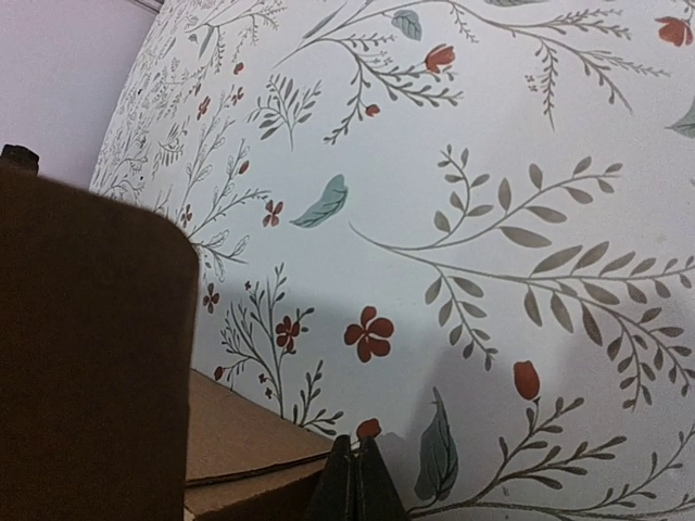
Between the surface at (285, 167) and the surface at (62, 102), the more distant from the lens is the surface at (62, 102).
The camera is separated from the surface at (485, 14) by 10.1cm.
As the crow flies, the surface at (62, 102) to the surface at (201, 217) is 52.1cm.
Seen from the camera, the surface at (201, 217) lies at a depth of 18.9cm.
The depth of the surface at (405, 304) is 10.3cm.
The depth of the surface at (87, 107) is 47.9cm.
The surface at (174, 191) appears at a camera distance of 22.3cm.
